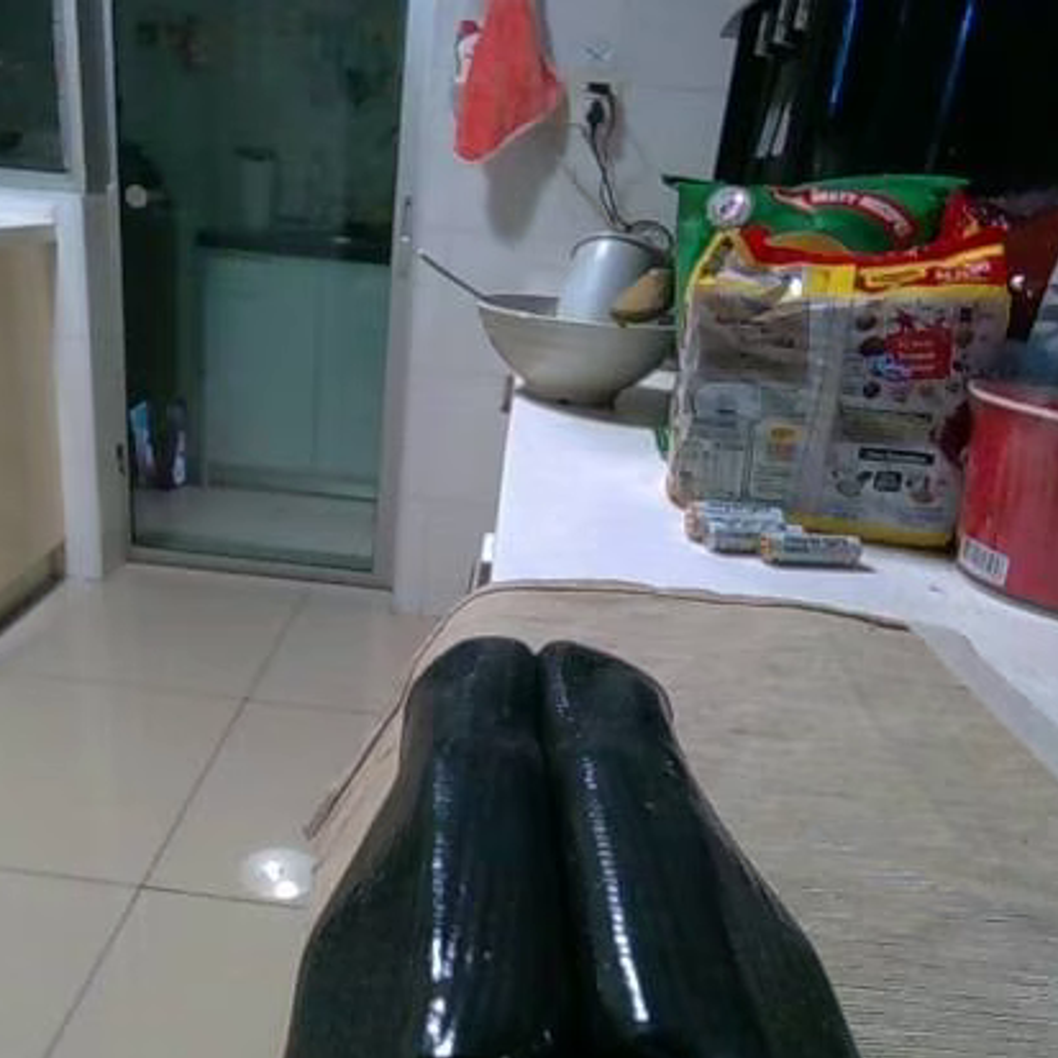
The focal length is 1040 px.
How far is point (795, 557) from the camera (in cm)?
48.1
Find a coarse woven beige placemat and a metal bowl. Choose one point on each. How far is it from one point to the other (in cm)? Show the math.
Coarse woven beige placemat: pixel (1051, 1013), depth ≈ 21.3 cm
Metal bowl: pixel (567, 359), depth ≈ 74.1 cm
Difference across the image ≈ 26.9 cm
Depth difference = 74.1 − 21.3 = 52.8 cm
Total distance = √(difference across the image² + depth difference²) = √(26.9² + 52.8²) = 59.3 cm
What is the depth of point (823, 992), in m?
0.066
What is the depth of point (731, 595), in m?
0.424
